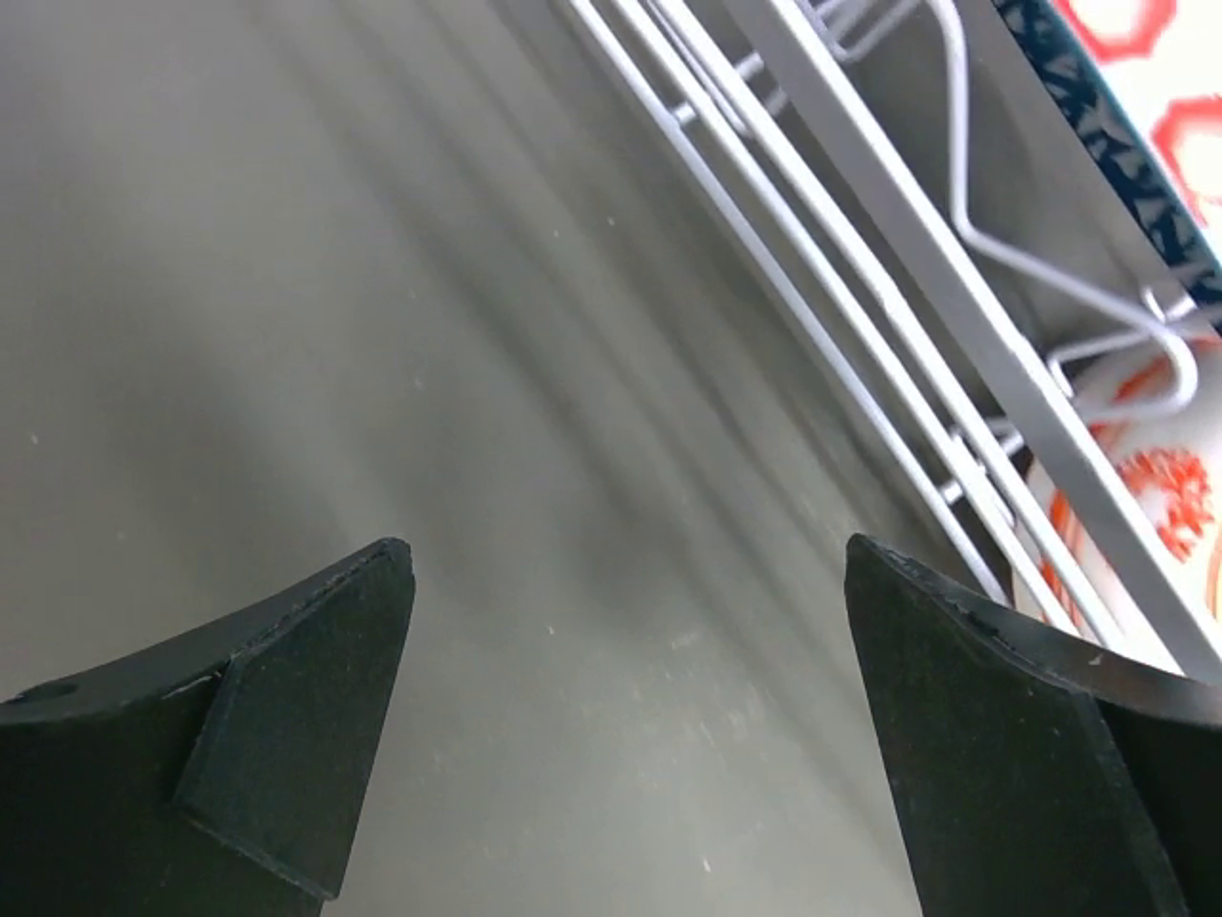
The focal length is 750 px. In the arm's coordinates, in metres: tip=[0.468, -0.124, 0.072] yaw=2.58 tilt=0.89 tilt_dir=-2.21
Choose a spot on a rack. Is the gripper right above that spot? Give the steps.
Rack: at (804, 39)
Where the gripper would land: (612, 535)
Gap right in the image ≈ 0.021 m
Gap up in the image ≈ 0.075 m
Image right, in the arm's axes = (cos(yaw), sin(yaw)) = (cos(2.58), sin(2.58)) = (-0.846, 0.533)
Image up, in the arm's axes = (-sin(yaw), cos(yaw)) = (-0.533, -0.846)
Move = gap right × image right + gap up × image up = 0.021 × (-0.846, 0.533) + 0.075 × (-0.533, -0.846) = (-0.058, -0.052) m
Goal = tip + move = (0.468, -0.124) + (-0.058, -0.052) = (0.410, -0.176) m
Length of the move = √((-0.058)² + (-0.052)²) = 0.078 m
Lined up (within 0.02 m)? 0.078 ≥ 0.02, so no
